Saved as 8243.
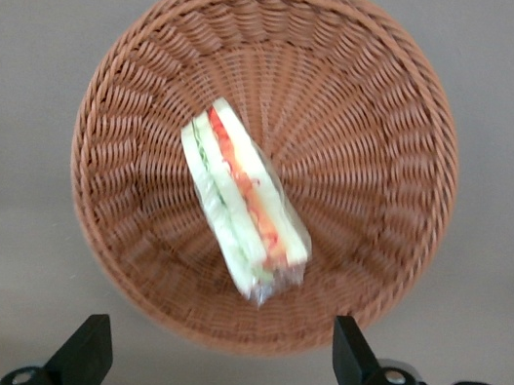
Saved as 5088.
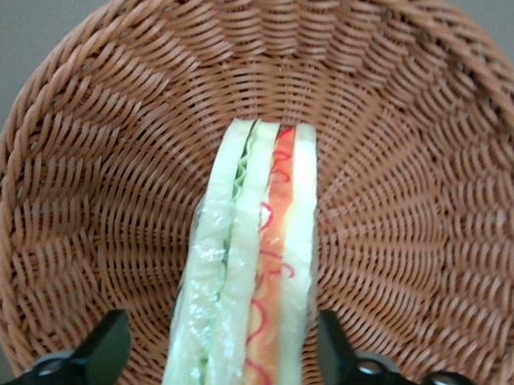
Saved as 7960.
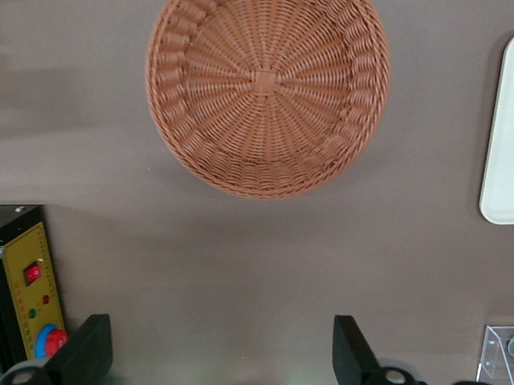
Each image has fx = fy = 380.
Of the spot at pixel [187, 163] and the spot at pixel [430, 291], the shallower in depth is the spot at pixel [187, 163].
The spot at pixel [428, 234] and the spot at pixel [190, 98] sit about 40 cm from each other.
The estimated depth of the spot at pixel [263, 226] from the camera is 57 cm.
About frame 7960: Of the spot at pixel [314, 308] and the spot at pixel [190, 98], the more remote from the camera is the spot at pixel [314, 308].
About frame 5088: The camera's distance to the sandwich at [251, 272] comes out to 15 cm.
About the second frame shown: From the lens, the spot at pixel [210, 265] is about 15 cm away.
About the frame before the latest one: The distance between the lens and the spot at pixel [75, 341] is 21 cm.
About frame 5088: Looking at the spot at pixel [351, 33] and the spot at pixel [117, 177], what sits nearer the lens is the spot at pixel [351, 33].
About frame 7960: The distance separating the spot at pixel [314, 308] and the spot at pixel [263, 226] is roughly 17 cm.
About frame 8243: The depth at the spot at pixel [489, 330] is 37 cm.
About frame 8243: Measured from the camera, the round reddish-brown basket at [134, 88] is 30 cm away.
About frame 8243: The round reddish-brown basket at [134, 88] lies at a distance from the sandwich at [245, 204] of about 14 cm.
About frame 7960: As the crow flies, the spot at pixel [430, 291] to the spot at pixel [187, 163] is 43 cm.
